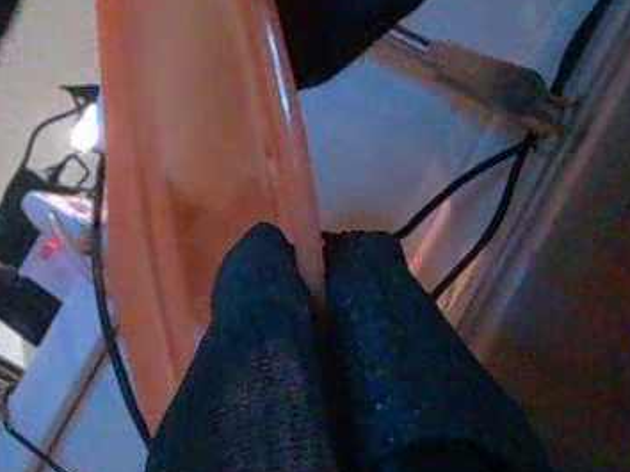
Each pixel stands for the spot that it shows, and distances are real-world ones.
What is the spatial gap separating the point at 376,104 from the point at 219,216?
0.347m

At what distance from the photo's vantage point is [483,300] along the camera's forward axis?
0.434 metres

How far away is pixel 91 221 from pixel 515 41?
1.084 feet

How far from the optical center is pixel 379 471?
6.1 centimetres

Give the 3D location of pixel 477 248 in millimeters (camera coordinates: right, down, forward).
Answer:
(107, 8, 484)

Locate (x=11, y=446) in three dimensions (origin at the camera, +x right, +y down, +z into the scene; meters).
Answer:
(-0.212, 0.148, 0.495)

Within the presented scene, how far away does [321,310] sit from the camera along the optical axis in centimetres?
8.3

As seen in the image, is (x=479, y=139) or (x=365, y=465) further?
(x=479, y=139)

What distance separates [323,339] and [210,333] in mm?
13

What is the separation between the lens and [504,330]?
0.411m

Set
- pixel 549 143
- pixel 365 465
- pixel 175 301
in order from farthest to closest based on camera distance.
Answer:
pixel 549 143, pixel 175 301, pixel 365 465

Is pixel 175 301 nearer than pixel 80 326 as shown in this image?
Yes

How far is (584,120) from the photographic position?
43.3 centimetres

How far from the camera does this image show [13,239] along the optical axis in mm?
558

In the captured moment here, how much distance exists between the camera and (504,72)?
42.2cm

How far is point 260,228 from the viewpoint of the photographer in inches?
3.66

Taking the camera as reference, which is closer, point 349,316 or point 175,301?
point 349,316

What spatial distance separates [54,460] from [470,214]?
0.333m

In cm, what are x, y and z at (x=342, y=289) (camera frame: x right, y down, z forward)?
(0.3, 0.6, 8.0)

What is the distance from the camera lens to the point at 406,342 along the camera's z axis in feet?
0.228

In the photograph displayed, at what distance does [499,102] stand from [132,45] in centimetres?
28.4

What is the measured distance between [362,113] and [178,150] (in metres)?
0.333

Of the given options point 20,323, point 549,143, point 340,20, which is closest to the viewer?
point 340,20
